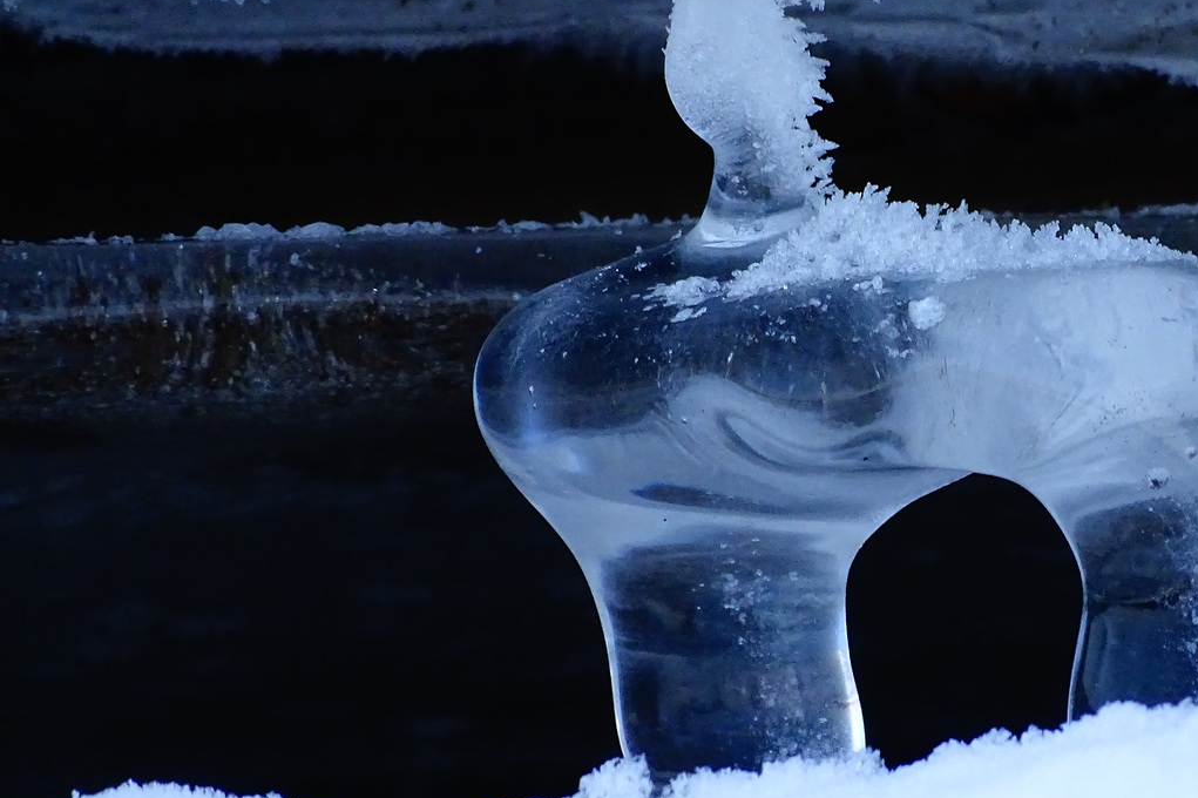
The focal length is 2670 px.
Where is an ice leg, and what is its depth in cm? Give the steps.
Location: (1169, 588)
Opposite edges: (1153, 471), (1182, 701)
Size in the image = √((1182 - 1153)² + (701 - 471)²) = 232 px
Actual size ≈ 4.9 cm
Distance from the camera = focal length · actual size / size in the image = 2670 · 4.9 / 232 = 56.4 cm
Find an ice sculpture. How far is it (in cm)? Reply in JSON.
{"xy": [866, 381], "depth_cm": 54.5}
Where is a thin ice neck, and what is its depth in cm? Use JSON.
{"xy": [746, 29], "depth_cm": 56.4}
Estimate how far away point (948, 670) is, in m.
0.81
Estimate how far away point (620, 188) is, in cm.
72.5
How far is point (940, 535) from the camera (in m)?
0.80
